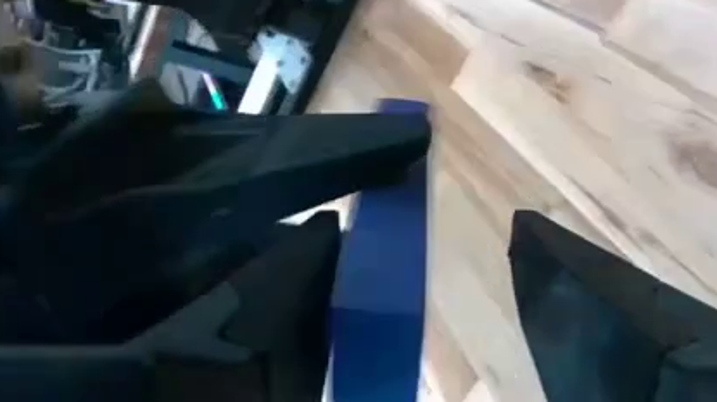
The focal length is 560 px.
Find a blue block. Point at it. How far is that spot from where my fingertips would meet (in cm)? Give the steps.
Where the fingertips would meet: pixel (432, 239), depth ≈ 11.0 cm
Blue block: pixel (379, 301), depth ≈ 8.1 cm
Forward = object depth - fingertip depth = 8.1 - 11.0 = -2.9 cm
Right of the fingertips ≈ -1.0 cm
Down from the fingertips ≈ 0.4 cm
Total distance = sqrt(forward^2 + right^2 + down^2) = sqrt((-2.9)^2 + (-1.0)^2 + 0.4^2) = 3.1 cm
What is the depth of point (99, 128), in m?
0.122
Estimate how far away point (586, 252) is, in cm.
8.5
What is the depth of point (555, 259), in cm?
8.3
